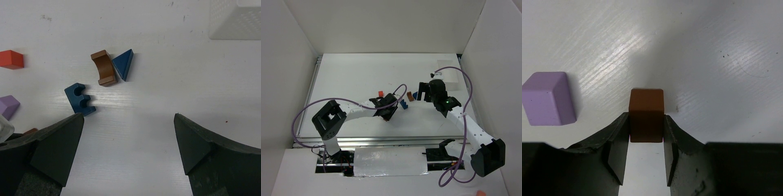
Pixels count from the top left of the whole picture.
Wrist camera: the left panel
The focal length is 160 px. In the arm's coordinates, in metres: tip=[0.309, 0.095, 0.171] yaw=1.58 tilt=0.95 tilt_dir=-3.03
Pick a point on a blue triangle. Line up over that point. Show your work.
Blue triangle: pixel (125, 63)
Spot straight below the gripper: (143, 113)
Gap right in the picture ≈ -0.029 m
Gap up in the picture ≈ 0.087 m
Picture right, in the arm's axes = (cos(yaw), sin(yaw)) = (cos(1.58), sin(1.58)) = (-0.009, 1.000)
Picture up, in the arm's axes = (-sin(yaw), cos(yaw)) = (-1.000, -0.009)
Move = gap right · picture right + gap up · picture up = -0.029 · (-0.009, 1.000) + 0.087 · (-1.000, -0.009) = (-0.087, -0.030) m
Goal = tip + move = (0.309, 0.095) + (-0.087, -0.030) = (0.222, 0.065) m
Distance to move = √((-0.087)² + (-0.030)²) = 0.092 m
Lined up before moving (within 0.02 m)? 0.092 ≥ 0.02, so no
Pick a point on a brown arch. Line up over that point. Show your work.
Brown arch: pixel (104, 68)
Spot straight below the gripper: (143, 113)
Gap right in the picture ≈ -0.072 m
Gap up in the picture ≈ 0.084 m
Picture right, in the arm's axes = (cos(yaw), sin(yaw)) = (cos(1.58), sin(1.58)) = (-0.009, 1.000)
Picture up, in the arm's axes = (-sin(yaw), cos(yaw)) = (-1.000, -0.009)
Move = gap right · picture right + gap up · picture up = -0.072 · (-0.009, 1.000) + 0.084 · (-1.000, -0.009) = (-0.083, -0.073) m
Goal = tip + move = (0.309, 0.095) + (-0.083, -0.073) = (0.226, 0.022) m
Distance to move = √((-0.083)² + (-0.073)²) = 0.111 m
Lined up before moving (within 0.02 m)? 0.111 ≥ 0.02, so no
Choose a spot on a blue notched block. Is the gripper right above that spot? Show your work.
Blue notched block: pixel (80, 99)
Spot straight below the gripper: (143, 113)
Gap right in the picture ≈ -0.112 m
Gap up in the picture ≈ 0.026 m
Picture right, in the arm's axes = (cos(yaw), sin(yaw)) = (cos(1.58), sin(1.58)) = (-0.009, 1.000)
Picture up, in the arm's axes = (-sin(yaw), cos(yaw)) = (-1.000, -0.009)
Move = gap right · picture right + gap up · picture up = -0.112 · (-0.009, 1.000) + 0.026 · (-1.000, -0.009) = (-0.025, -0.112) m
Goal = tip + move = (0.309, 0.095) + (-0.025, -0.112) = (0.284, -0.017) m
Distance to move = √((-0.025)² + (-0.112)²) = 0.115 m
Lined up (within 0.02 m)? 0.115 ≥ 0.02, so no
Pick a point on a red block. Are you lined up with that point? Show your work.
Red block: pixel (11, 59)
Spot straight below the gripper: (143, 113)
Gap right in the picture ≈ -0.254 m
Gap up in the picture ≈ 0.104 m
Picture right, in the arm's axes = (cos(yaw), sin(yaw)) = (cos(1.58), sin(1.58)) = (-0.009, 1.000)
Picture up, in the arm's axes = (-sin(yaw), cos(yaw)) = (-1.000, -0.009)
Move = gap right · picture right + gap up · picture up = -0.254 · (-0.009, 1.000) + 0.104 · (-1.000, -0.009) = (-0.102, -0.255) m
Goal = tip + move = (0.309, 0.095) + (-0.102, -0.255) = (0.207, -0.160) m
Distance to move = √((-0.102)² + (-0.255)²) = 0.275 m
Lined up (within 0.02 m)? 0.275 ≥ 0.02, so no
